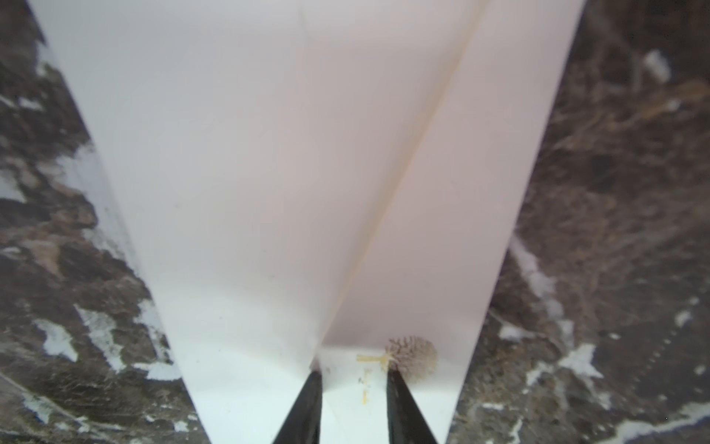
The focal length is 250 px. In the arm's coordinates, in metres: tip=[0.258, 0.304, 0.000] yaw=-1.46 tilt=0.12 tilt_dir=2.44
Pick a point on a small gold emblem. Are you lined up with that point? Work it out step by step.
Small gold emblem: at (412, 357)
Where the gripper would land: (350, 364)
Offset right in the picture ≈ 0.023 m
Offset up in the picture ≈ 0.007 m
Picture right, in the arm's axes = (cos(yaw), sin(yaw)) = (cos(-1.46), sin(-1.46)) = (0.111, -0.994)
Picture up, in the arm's axes = (-sin(yaw), cos(yaw)) = (0.994, 0.111)
Move = offset right × picture right + offset up × picture up = 0.023 × (0.111, -0.994) + 0.007 × (0.994, 0.111) = (0.010, -0.022) m
New position = tip + move = (0.258, 0.304) + (0.010, -0.022) = (0.268, 0.282) m
Length of the move = √(0.010² + (-0.022)²) = 0.024 m
Lined up (within 0.02 m)? 0.024 ≥ 0.02, so no
